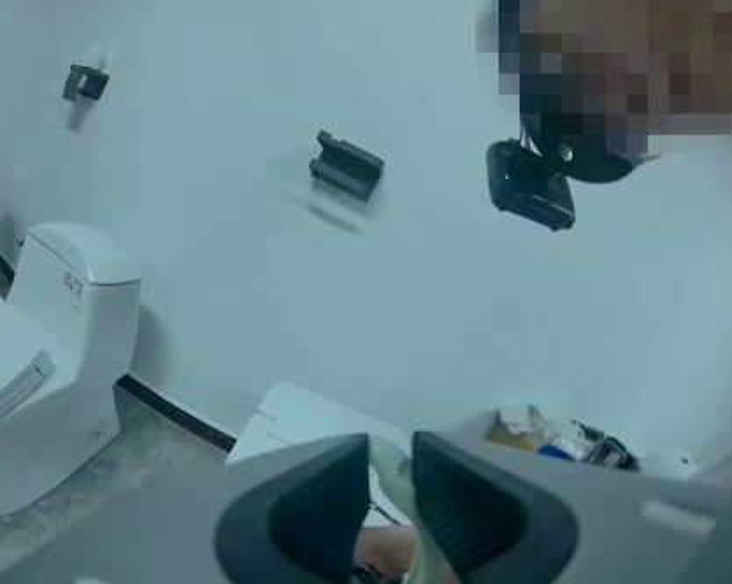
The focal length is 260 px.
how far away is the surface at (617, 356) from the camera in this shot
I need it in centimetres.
71.8
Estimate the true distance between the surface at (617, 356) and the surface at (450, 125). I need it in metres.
0.982
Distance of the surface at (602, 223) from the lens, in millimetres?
643
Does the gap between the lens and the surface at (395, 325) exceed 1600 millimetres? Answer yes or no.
no
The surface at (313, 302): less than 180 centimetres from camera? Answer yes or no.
yes
